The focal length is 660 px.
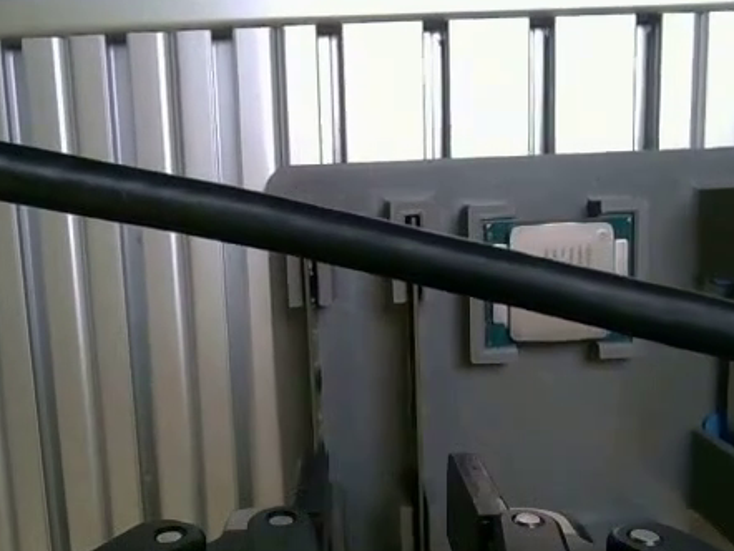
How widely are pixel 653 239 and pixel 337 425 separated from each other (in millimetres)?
139

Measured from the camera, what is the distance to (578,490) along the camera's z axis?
10.15 inches

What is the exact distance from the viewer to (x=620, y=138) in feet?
0.832

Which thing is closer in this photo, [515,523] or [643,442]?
[515,523]

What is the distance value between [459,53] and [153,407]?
18.2cm

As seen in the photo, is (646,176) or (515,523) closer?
(515,523)

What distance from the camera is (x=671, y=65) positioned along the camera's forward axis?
0.829 feet

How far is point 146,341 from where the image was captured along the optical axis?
255 mm

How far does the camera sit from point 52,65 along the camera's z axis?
245mm

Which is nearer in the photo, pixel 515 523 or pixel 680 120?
pixel 515 523

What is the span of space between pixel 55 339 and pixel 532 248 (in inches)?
7.34

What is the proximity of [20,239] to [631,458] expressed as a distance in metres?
0.255

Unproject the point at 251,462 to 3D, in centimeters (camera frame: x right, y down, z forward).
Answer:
(-4.7, 7.6, 26.0)

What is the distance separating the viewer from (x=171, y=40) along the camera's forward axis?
0.811 ft

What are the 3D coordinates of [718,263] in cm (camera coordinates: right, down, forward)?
(12.6, -0.4, 23.9)

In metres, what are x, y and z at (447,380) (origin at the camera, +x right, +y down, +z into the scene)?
(0.031, 0.041, 0.253)

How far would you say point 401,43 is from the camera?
0.815 feet

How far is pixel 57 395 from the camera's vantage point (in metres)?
0.256

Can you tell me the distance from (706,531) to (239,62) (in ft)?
0.848

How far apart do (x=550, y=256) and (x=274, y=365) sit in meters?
0.112

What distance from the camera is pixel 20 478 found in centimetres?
25.8
